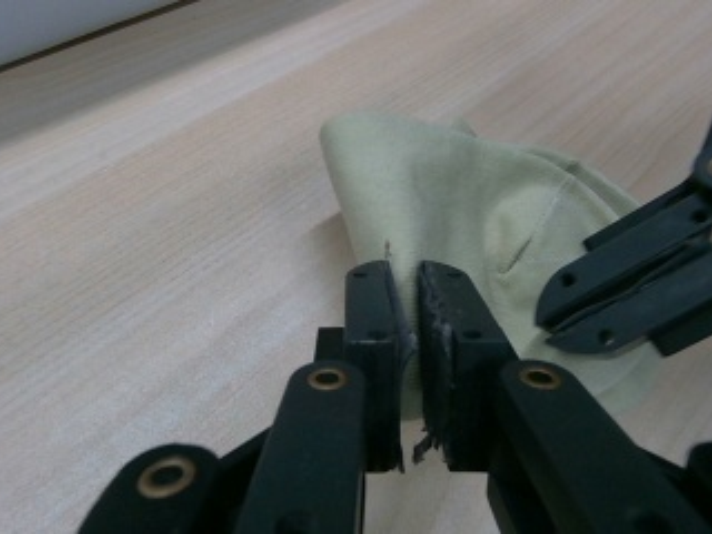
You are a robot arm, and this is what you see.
nearer to lens (the point at (343, 232) / the point at (690, 101)) = point at (343, 232)
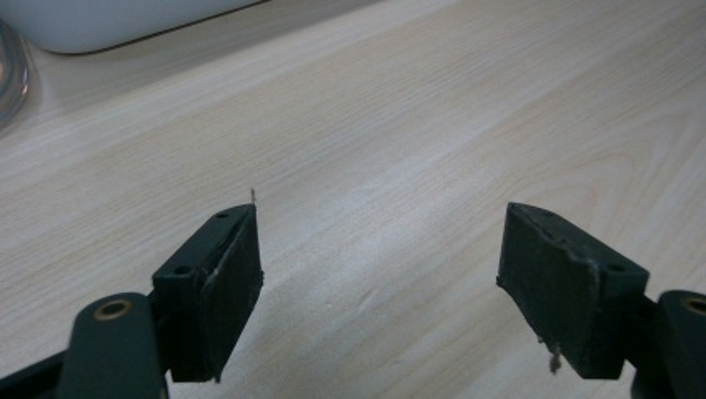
nearer to lens (the point at (317, 93) / the point at (35, 325)) = point at (35, 325)
